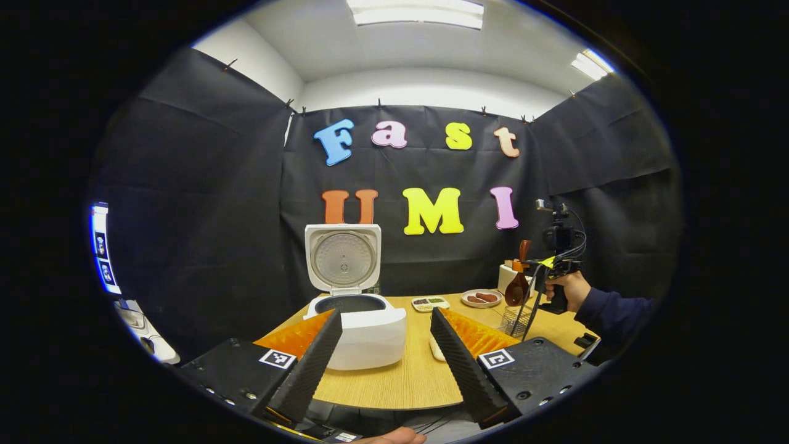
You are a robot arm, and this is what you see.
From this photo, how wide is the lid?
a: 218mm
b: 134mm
a

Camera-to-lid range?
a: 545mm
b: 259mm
a

